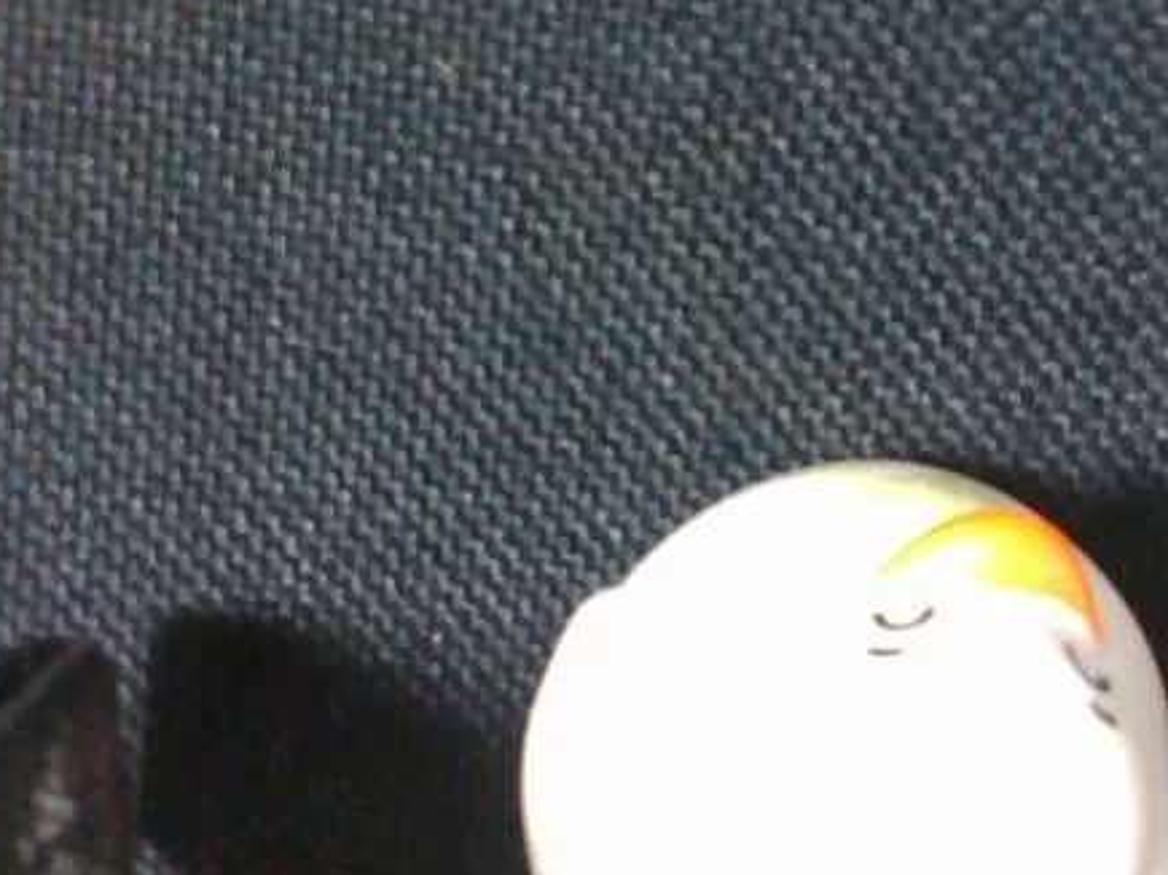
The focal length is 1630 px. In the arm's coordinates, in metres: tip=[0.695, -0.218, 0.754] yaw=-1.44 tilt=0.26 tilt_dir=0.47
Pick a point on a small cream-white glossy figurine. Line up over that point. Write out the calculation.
Small cream-white glossy figurine: at (860, 731)
Where the gripper would land: (734, 731)
Gap right in the picture ≈ 0.008 m
Gap up in the picture ≈ 0.009 m
Picture right, in the arm's axes = (cos(yaw), sin(yaw)) = (cos(-1.44), sin(-1.44)) = (0.130, -0.991)
Picture up, in the arm's axes = (-sin(yaw), cos(yaw)) = (0.991, 0.130)
Move = gap right × picture right + gap up × picture up = 0.008 × (0.130, -0.991) + 0.009 × (0.991, 0.130) = (0.010, -0.007) m
New position = tip + move = (0.695, -0.218) + (0.010, -0.007) = (0.705, -0.225) m
Length of the move = √(0.010² + (-0.007)²) = 0.012 m
Already lined up (within 0.02 m)? 0.012 < 0.02, so yes
